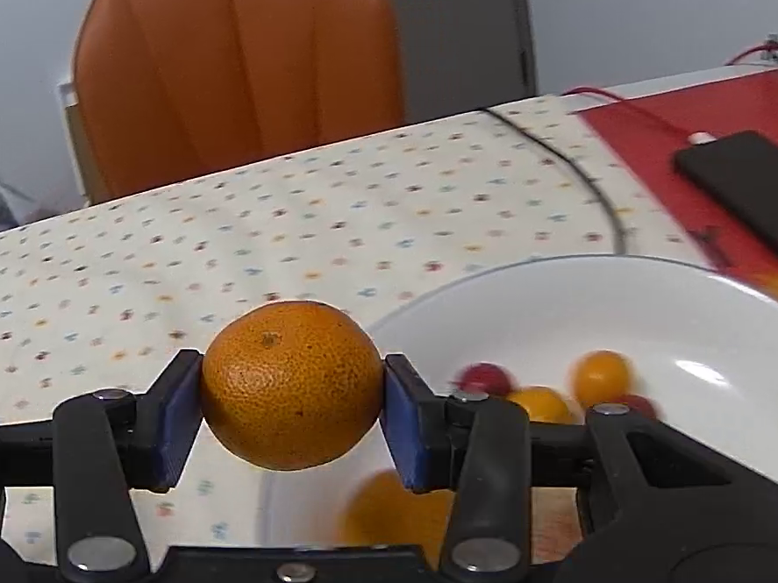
In this photo, of the orange near (294, 376) and the white plate near (738, 373), the more distant one is the white plate.
Measured across, the orange near (294, 376) comes to 3.6 cm.
From the viewpoint of this photo, the small fruit near (601, 376) is 21.6 cm away.
distance from the small fruit near (601, 376) to the orange near (294, 376) is roughly 15.0 cm
